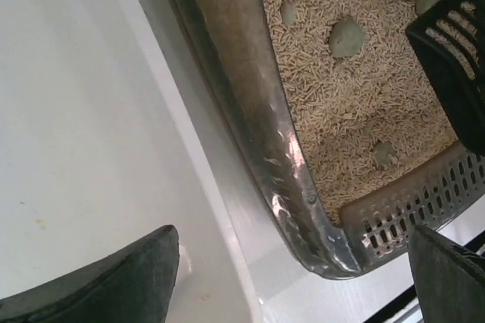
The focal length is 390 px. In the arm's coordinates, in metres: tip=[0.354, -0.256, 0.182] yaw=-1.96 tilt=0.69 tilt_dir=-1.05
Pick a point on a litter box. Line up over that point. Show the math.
Litter box: pixel (447, 184)
Spot straight below the gripper: (194, 143)
Offset right in the picture ≈ 0.196 m
Offset up in the picture ≈ -0.045 m
Picture right, in the arm's axes = (cos(yaw), sin(yaw)) = (cos(-1.96), sin(-1.96)) = (-0.379, -0.925)
Picture up, in the arm's axes = (-sin(yaw), cos(yaw)) = (0.925, -0.379)
Move = offset right · picture right + offset up · picture up = 0.196 · (-0.379, -0.925) + (-0.045) · (0.925, -0.379) = (-0.116, -0.164) m
New position = tip + move = (0.354, -0.256) + (-0.116, -0.164) = (0.238, -0.420) m
Distance to move = √((-0.116)² + (-0.164)²) = 0.201 m
Lined up before the move (within 0.02 m)? 0.201 ≥ 0.02, so no
